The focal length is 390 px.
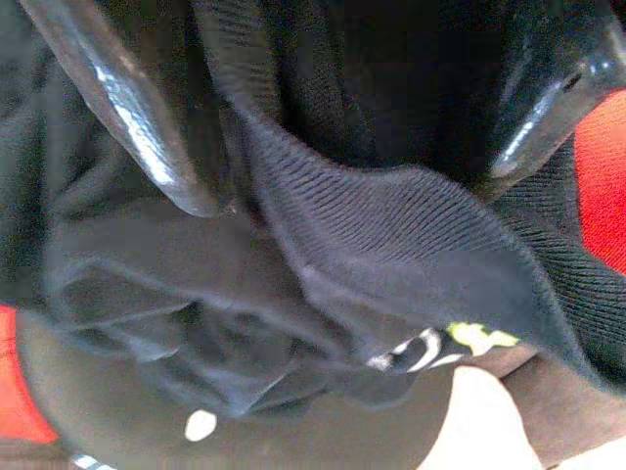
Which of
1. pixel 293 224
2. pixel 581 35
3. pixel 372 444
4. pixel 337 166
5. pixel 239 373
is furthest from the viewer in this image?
pixel 372 444

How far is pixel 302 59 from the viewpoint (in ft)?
0.28

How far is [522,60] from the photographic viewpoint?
0.06 m

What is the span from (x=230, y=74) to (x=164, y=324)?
0.10 meters

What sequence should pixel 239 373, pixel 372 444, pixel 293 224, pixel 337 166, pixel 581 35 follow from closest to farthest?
pixel 581 35 < pixel 337 166 < pixel 293 224 < pixel 239 373 < pixel 372 444

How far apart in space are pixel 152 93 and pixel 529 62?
57mm

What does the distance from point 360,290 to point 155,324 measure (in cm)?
8.0

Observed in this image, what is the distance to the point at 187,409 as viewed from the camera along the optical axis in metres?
0.27

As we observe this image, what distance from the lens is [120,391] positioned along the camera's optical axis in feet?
0.85

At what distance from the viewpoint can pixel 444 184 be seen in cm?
7.1

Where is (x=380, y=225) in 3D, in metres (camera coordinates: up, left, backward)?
(0.003, -0.014, -0.084)

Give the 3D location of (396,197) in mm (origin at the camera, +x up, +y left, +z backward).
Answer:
(8, -16, -76)

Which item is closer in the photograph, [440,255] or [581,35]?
[581,35]

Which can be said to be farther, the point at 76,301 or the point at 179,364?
the point at 179,364

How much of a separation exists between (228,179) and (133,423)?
243mm

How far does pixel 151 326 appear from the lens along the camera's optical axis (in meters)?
0.14

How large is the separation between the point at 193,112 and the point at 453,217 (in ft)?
0.17

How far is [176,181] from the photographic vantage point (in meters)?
0.07

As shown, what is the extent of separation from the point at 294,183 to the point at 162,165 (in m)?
0.03

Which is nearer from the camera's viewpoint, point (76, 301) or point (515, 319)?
point (515, 319)

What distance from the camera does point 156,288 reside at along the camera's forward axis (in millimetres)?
123

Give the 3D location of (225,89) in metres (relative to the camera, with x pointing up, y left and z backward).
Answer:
(0.028, 0.017, -0.073)

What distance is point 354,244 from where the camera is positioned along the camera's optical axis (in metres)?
0.09
